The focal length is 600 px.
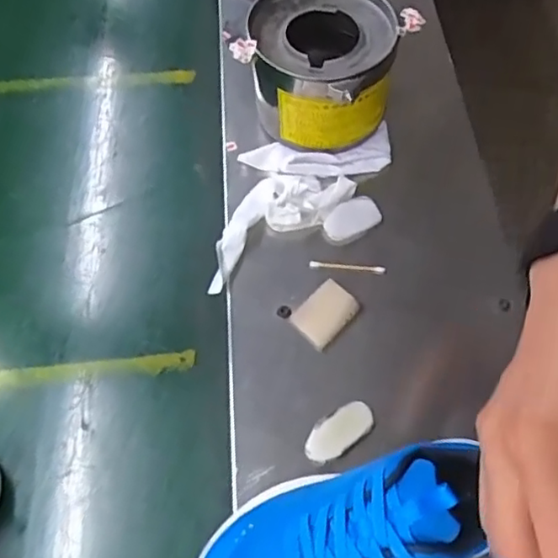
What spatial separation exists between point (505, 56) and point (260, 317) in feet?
4.916

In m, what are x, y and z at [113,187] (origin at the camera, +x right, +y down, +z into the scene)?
(-0.174, -0.098, 0.649)

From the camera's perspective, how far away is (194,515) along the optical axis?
0.494 metres

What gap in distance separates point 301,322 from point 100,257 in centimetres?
22.5

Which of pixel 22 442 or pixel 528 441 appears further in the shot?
pixel 22 442

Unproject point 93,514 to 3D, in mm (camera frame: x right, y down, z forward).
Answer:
(-143, 183, 503)

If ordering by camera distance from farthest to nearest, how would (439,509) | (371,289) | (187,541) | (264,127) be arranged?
(264,127) > (371,289) > (187,541) > (439,509)

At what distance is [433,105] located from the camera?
670 mm

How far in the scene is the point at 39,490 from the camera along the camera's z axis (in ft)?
1.710

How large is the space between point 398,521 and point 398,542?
1.1cm

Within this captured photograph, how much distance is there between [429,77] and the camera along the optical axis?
686mm

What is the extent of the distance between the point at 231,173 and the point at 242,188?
0.021 metres

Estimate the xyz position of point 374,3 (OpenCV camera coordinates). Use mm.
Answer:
(94, -272, 569)

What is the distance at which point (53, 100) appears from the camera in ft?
2.241

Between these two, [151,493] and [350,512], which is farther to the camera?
[151,493]

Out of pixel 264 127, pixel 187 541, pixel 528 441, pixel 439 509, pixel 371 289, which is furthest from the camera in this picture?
pixel 264 127

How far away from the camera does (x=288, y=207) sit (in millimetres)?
565

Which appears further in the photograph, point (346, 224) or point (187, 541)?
point (346, 224)

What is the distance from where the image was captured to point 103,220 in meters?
0.638

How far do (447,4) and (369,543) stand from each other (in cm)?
168.2

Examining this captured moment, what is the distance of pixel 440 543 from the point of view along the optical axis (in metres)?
0.369

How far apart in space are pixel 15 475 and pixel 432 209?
17.14 inches

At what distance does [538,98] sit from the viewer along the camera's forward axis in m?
1.708
